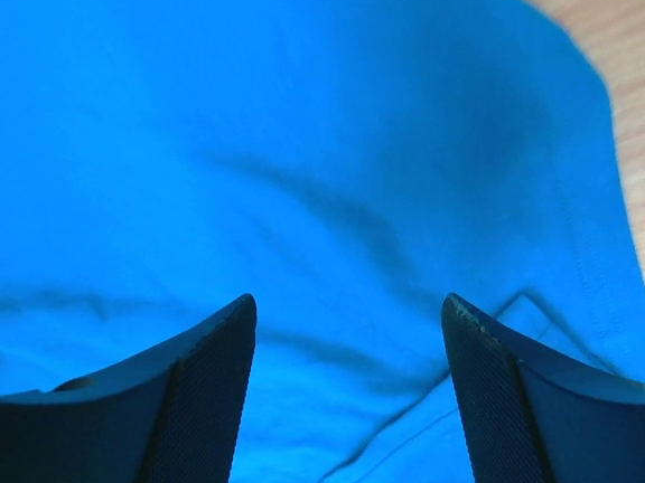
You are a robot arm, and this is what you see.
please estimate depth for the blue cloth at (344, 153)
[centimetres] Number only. 17.8
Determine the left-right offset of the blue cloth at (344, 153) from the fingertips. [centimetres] 0.3 left
